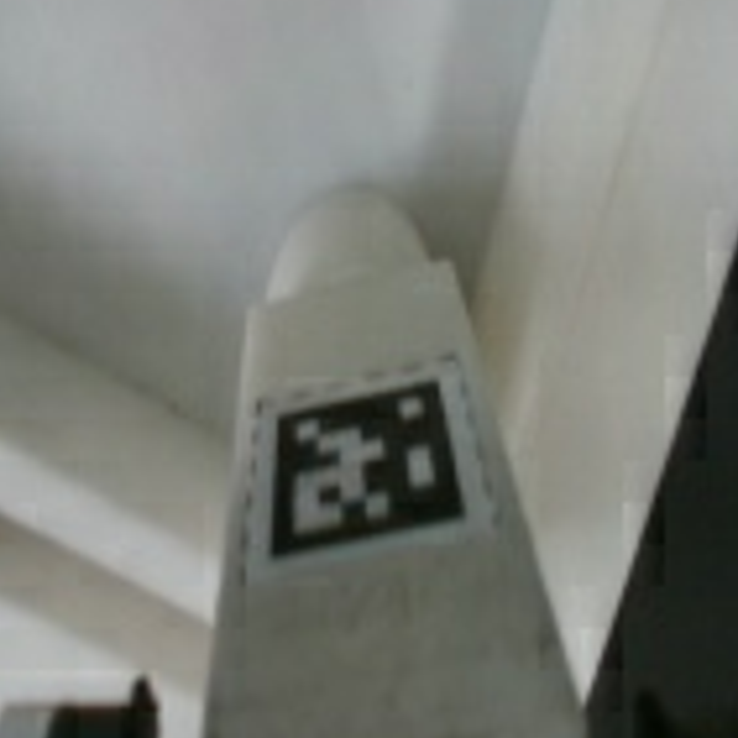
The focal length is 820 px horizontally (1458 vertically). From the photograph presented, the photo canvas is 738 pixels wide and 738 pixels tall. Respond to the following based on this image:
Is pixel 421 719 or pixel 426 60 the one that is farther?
pixel 426 60

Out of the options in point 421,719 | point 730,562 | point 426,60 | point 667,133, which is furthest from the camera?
point 730,562

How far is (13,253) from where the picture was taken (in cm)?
14.1

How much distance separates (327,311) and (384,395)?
0.02 m

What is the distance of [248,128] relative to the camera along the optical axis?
0.463 feet

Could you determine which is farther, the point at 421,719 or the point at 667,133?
the point at 667,133

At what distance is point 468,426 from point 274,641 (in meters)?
0.03

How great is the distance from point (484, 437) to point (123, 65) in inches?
3.05

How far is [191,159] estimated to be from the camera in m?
0.14

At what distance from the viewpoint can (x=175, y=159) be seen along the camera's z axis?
141 mm

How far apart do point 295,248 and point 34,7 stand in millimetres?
48

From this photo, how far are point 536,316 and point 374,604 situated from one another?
5.7 centimetres

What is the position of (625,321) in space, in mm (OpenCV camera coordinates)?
(39, -4, 126)

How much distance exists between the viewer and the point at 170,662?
0.439 feet

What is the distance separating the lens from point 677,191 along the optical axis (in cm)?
12.2

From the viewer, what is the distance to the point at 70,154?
5.48 inches

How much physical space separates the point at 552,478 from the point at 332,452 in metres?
0.05

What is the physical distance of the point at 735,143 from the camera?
0.399 ft

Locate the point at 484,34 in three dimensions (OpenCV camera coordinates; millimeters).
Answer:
(20, -32, 141)

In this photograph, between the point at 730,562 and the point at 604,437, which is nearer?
the point at 604,437

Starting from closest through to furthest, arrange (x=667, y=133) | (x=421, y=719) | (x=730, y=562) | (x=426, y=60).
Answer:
1. (x=421, y=719)
2. (x=667, y=133)
3. (x=426, y=60)
4. (x=730, y=562)

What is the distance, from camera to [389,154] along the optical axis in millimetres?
144

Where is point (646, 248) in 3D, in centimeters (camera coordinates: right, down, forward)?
(4.1, -1.0, 12.4)
